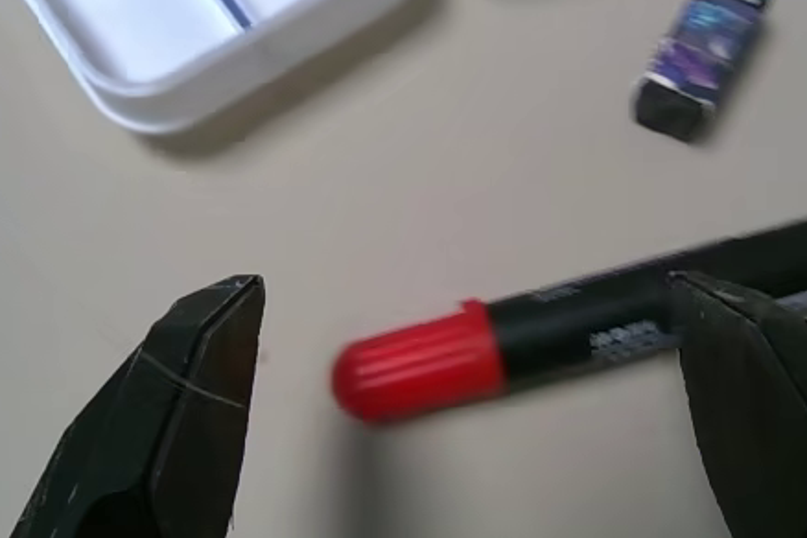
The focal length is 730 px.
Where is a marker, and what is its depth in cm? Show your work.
Location: (596, 323)
Opposite edges: (622, 269), (643, 353)
Apparent size = √((643 − 622)² + (353 − 269)²) = 87 px
True size ≈ 1.7 cm
Distance from the camera = focal length × true size ÷ apparent size = 730 × 1.7 ÷ 87 = 14.3 cm
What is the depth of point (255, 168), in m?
0.173
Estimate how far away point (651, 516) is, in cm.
14.0
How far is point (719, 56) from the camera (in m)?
0.165
